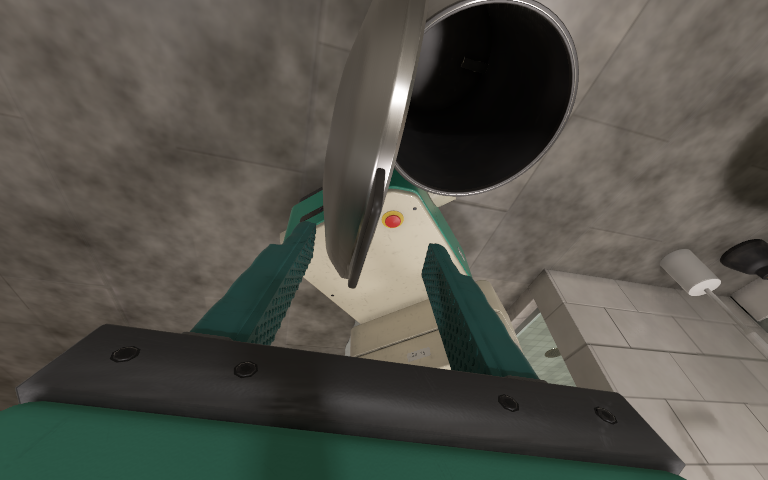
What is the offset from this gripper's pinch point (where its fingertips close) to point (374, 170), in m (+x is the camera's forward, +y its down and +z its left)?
(-0.043, -0.043, -0.004)

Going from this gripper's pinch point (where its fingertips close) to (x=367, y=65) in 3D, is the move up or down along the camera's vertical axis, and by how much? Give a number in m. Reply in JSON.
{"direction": "up", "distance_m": 0.099}

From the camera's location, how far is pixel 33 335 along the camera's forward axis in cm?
127.1

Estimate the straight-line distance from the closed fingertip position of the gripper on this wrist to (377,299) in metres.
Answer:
0.677

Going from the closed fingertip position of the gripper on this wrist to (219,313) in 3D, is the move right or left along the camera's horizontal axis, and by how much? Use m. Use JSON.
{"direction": "left", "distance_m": 0.043}

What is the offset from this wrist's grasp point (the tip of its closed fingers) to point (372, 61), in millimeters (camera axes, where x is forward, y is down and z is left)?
(-42, -100, -3)

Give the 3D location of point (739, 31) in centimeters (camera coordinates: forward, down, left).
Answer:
(66.1, -43.7, -74.5)

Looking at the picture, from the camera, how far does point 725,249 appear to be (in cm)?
114.5

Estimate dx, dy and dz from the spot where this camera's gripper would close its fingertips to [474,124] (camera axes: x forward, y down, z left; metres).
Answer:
(0.399, -0.229, -0.183)

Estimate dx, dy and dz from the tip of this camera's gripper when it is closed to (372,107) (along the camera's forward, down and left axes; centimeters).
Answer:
(-4.5, -7.5, -0.3)

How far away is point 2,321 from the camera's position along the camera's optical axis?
1.196 meters

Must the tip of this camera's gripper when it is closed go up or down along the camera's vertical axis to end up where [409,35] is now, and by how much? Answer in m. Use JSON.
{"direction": "up", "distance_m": 0.107}

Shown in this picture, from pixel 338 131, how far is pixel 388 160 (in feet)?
0.181

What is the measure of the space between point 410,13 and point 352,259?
0.136m

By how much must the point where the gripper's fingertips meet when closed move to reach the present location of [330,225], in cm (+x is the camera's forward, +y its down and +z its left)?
(0.6, -1.6, 2.8)

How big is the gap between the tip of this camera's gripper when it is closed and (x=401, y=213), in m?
0.462

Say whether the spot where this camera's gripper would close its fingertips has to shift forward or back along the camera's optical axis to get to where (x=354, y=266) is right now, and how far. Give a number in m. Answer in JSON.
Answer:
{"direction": "back", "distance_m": 0.029}

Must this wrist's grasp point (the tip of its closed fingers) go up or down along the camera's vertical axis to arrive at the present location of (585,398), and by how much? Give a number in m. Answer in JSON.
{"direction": "down", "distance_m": 0.033}

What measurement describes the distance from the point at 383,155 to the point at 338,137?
0.165 feet

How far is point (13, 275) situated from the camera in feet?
3.386
